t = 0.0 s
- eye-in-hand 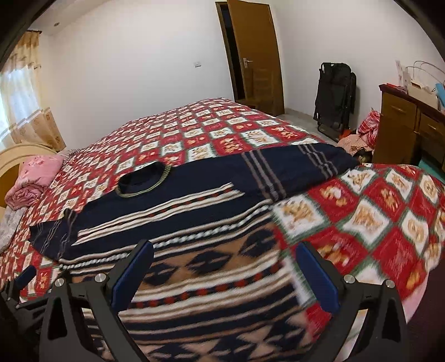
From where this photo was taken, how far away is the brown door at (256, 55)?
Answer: 1.79 meters
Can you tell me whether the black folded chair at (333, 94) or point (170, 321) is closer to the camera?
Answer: point (170, 321)
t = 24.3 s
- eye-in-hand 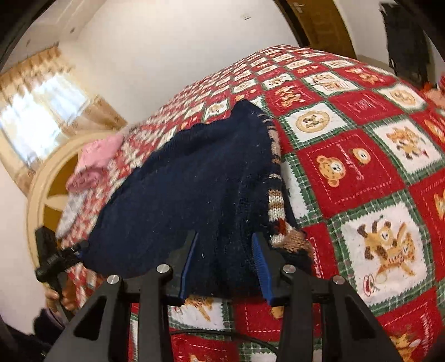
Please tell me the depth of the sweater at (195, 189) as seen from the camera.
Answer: 0.20 meters
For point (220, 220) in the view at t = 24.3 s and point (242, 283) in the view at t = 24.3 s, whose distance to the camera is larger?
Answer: point (220, 220) in the view at t = 24.3 s
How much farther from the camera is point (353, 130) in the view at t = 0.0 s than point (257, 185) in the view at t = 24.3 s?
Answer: 1.17 meters
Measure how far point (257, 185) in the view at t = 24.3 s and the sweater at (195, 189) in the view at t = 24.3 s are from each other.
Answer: 0.08 meters
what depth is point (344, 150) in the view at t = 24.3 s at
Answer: 0.15 meters
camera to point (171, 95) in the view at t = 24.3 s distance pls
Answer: 1.86 meters
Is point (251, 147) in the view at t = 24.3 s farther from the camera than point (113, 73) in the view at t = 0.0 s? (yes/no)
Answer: no
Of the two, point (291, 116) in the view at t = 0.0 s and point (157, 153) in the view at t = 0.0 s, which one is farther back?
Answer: point (291, 116) in the view at t = 0.0 s
